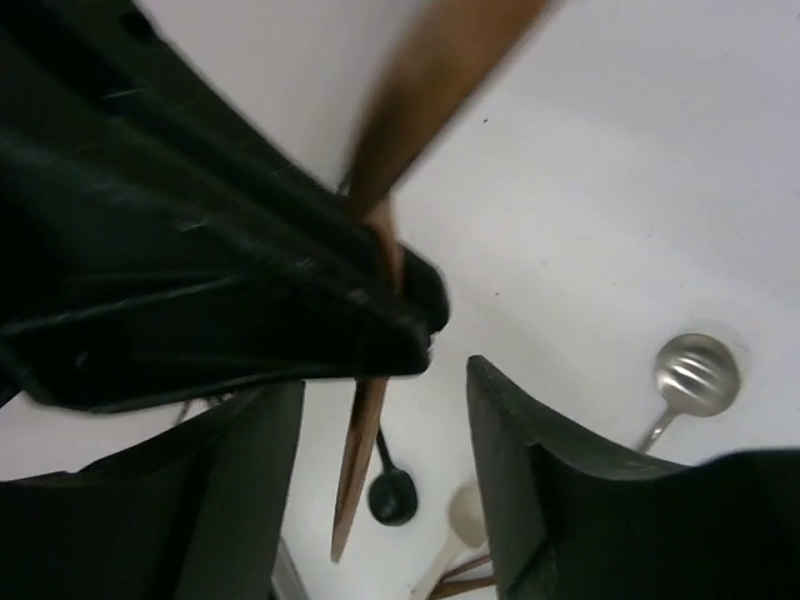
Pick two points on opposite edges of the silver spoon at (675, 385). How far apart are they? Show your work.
True span ≈ 4.1 cm
Edge pixels: (659, 353), (691, 415)
Apparent span = √((691 − 659)² + (415 − 353)²) = 70 px
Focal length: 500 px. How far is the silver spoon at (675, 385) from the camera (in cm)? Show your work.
Depth = focal length × true span ÷ apparent span = 500 × 4.1 ÷ 70 = 29.3 cm
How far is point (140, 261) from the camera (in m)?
0.090
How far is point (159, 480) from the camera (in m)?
0.064
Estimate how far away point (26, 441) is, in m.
0.634
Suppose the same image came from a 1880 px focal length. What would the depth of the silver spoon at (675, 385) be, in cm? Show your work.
Depth = focal length × true span ÷ apparent span = 1880 × 4.1 ÷ 70 = 110.1 cm
